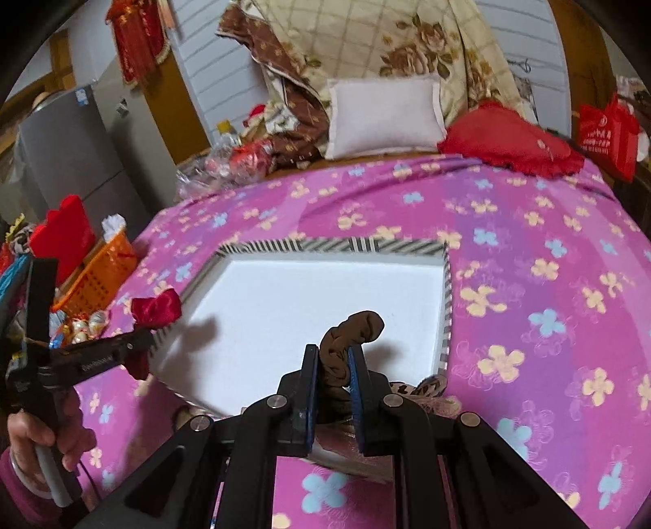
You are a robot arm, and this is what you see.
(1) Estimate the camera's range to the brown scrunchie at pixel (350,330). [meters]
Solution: 0.128m
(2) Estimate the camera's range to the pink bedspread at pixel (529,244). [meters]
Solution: 0.249m
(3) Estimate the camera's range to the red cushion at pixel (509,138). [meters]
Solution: 0.404m
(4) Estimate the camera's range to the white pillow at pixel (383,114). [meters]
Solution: 0.661m
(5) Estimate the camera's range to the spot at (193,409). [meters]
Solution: 0.218m
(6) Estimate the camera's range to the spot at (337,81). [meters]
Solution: 0.723m
